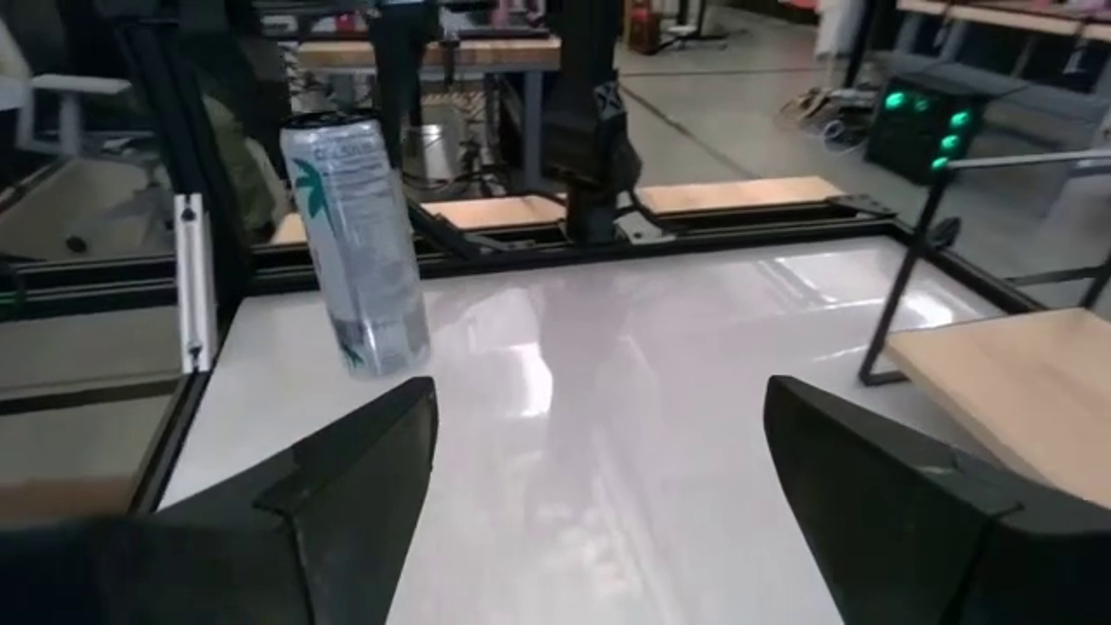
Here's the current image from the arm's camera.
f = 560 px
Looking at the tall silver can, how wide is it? 5.9 cm
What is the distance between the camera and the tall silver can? 32.4 cm
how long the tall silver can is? 16.3 cm
